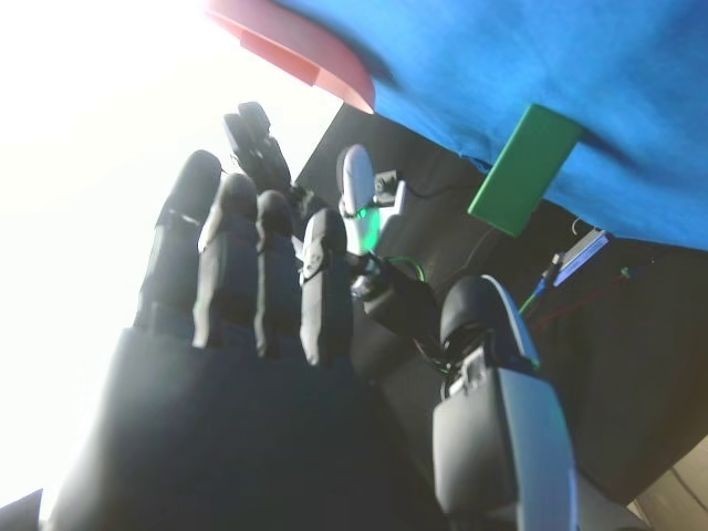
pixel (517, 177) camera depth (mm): 176
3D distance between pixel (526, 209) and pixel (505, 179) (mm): 17
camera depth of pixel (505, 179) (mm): 178
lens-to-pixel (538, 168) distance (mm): 173
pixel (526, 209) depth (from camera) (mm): 180
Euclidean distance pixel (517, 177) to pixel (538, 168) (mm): 10
